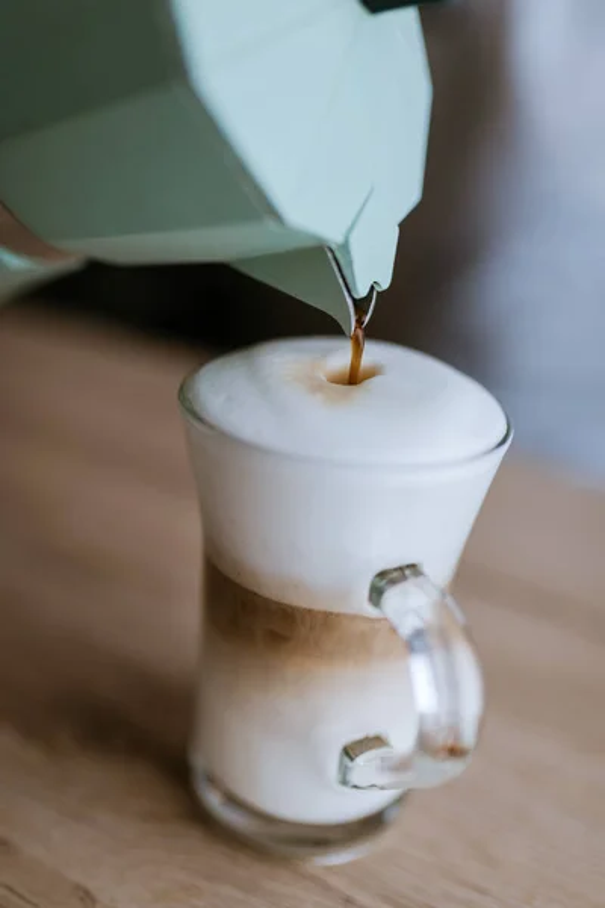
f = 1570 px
Question: How far into the scene is the layered coffee drink, counting from the camera?
1) 1064mm 2) 641mm 3) 386mm
Answer: 3

Question: Is the glass handle less than 300mm away from where the picture was taken?
1) No 2) Yes
Answer: 1

Question: Camera distance of the coffee spout?
1) 391mm 2) 601mm
Answer: 1

